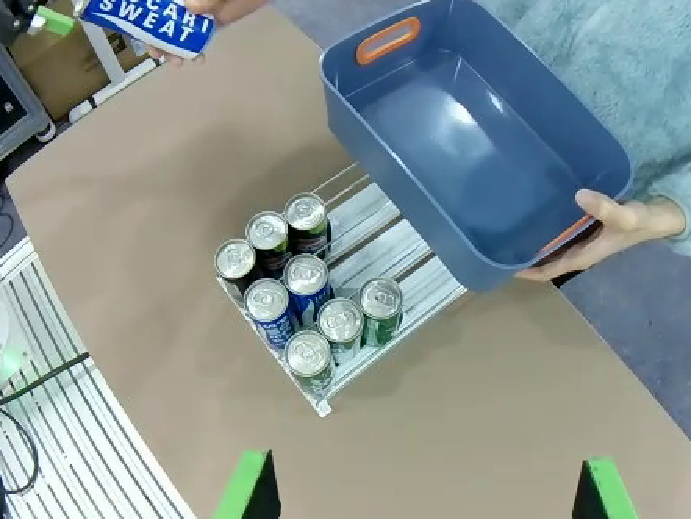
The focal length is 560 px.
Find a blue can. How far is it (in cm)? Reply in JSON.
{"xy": [122, 3], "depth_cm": 39.7}
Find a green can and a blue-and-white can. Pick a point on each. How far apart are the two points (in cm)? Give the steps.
Green can: pixel (305, 352), depth: about 60.7 cm
Blue-and-white can: pixel (268, 304), depth: about 61.9 cm
Offset in the image plane: about 7.0 cm
Depth offset = 61.9 - 60.7 = 1.2 cm
Distance = sqrt(offset in the image plane^2 + depth offset^2) = sqrt(7.0^2 + 1.2^2) = 7.1 cm
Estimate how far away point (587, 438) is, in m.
0.744
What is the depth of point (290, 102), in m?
0.871
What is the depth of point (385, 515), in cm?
69.4
